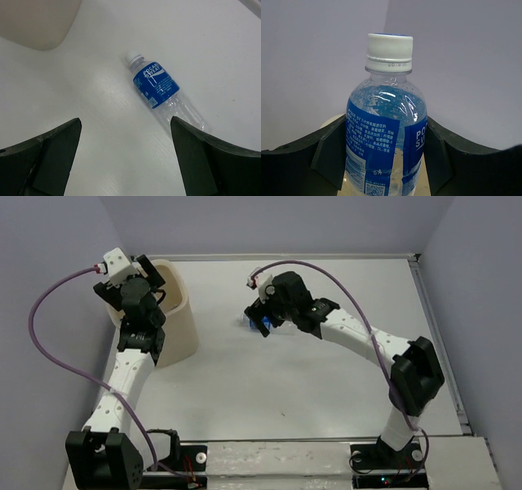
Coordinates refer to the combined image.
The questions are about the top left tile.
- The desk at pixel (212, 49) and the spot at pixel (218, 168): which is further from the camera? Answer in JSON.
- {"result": "desk at pixel (212, 49)"}
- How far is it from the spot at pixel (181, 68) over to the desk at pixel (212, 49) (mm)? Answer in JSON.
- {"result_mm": 86}
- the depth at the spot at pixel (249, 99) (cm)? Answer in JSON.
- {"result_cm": 34.0}
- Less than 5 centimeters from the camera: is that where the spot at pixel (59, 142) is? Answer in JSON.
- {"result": false}
